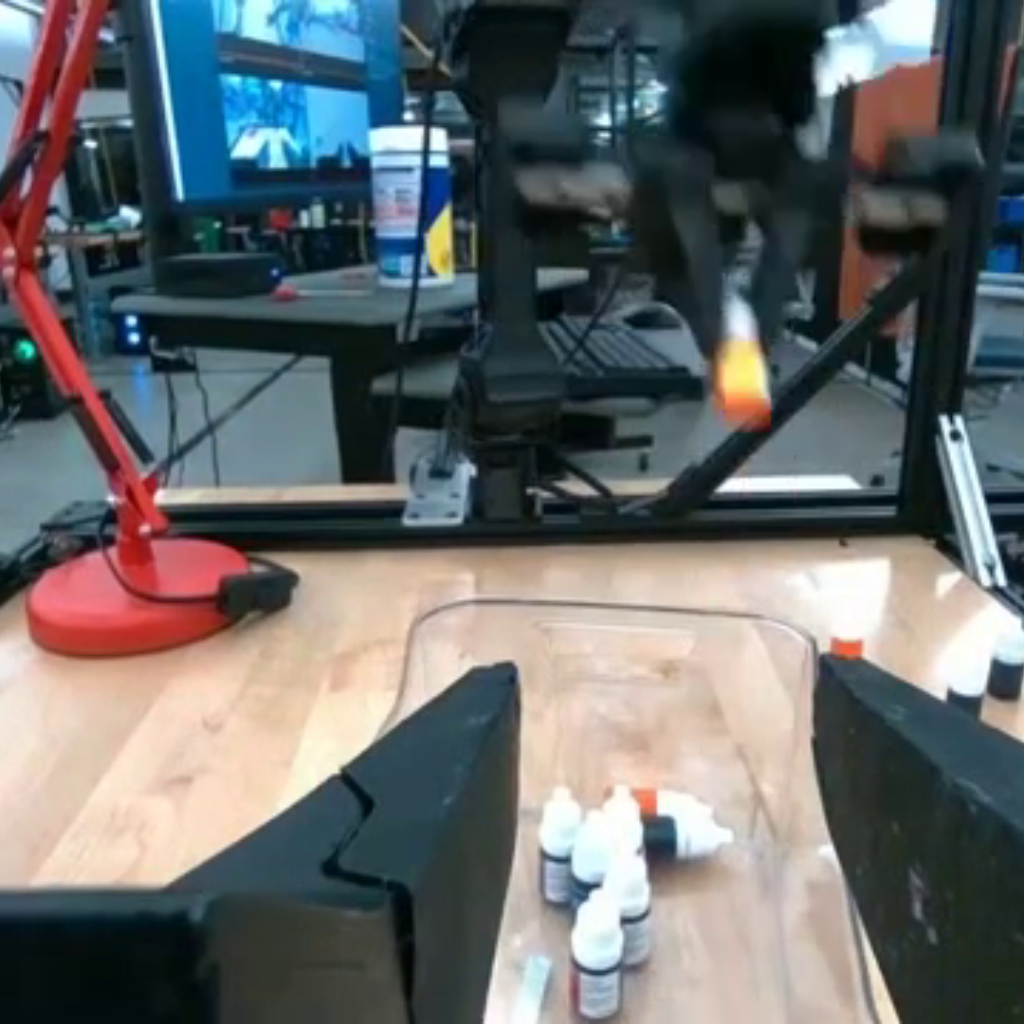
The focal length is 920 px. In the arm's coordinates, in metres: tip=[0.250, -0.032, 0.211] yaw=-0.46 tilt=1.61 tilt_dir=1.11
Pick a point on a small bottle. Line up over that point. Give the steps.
Small bottle: pixel (561, 814)
Where the gripper would land: below the picture
Gap right in the picture: about -0.016 m
Gap up in the picture: about 0.246 m
Picture right, in the arm's axes = (cos(yaw), sin(yaw)) = (cos(-0.46), sin(-0.46)) = (0.896, -0.444)
Picture up, in the arm's axes = (-sin(yaw), cos(yaw)) = (0.444, 0.896)
Move = gap right * picture right + gap up * picture up = -0.016 * (0.896, -0.444) + 0.246 * (0.444, 0.896) = (0.095, 0.228) m
Target = tip + move = (0.250, -0.032) + (0.095, 0.228) = (0.345, 0.196) m
Length of the move = sqrt(0.095^2 + 0.228^2) = 0.247 m
Already lined up (within 0.02 m)? 0.247 >= 0.02, so no
